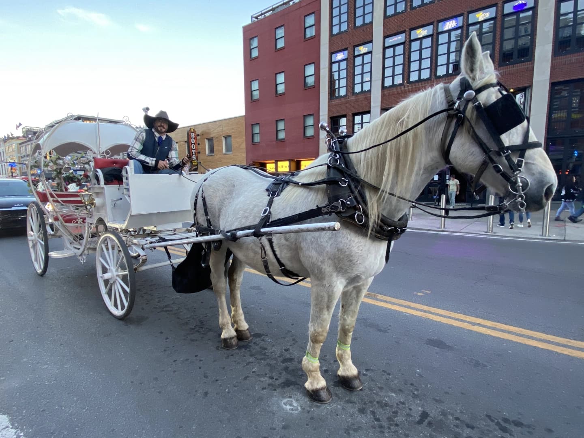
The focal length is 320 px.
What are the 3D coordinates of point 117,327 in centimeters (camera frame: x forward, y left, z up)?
(362, 195, -121)

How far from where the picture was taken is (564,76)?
44.7ft

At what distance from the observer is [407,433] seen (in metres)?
2.12

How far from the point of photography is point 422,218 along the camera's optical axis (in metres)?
12.8

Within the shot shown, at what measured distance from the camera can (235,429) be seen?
7.08 ft

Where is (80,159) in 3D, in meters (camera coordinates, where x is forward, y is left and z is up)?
(5.65, 3.72, 1.03)

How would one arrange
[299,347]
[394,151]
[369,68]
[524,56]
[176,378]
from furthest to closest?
[369,68]
[524,56]
[299,347]
[176,378]
[394,151]

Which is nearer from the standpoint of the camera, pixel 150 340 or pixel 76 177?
pixel 150 340

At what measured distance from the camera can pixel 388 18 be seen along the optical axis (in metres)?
17.6

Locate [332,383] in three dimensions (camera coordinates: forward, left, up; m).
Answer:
(2.65, -0.33, -1.35)

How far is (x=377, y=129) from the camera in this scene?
2.22 m

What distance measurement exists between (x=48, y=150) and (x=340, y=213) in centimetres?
550

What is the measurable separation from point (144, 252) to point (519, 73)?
57.1 feet

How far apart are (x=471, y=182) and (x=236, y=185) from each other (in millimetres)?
2101

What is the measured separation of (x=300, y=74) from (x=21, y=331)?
69.2 feet

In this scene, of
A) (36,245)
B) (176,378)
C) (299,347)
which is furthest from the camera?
(36,245)

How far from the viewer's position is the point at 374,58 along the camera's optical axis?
18031 mm

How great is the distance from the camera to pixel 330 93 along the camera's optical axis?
2012 centimetres

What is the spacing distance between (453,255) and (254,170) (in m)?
5.21

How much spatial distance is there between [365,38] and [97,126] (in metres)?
17.0

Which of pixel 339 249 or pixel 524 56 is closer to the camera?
pixel 339 249

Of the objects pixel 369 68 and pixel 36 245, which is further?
pixel 369 68

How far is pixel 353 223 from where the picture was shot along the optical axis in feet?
7.06
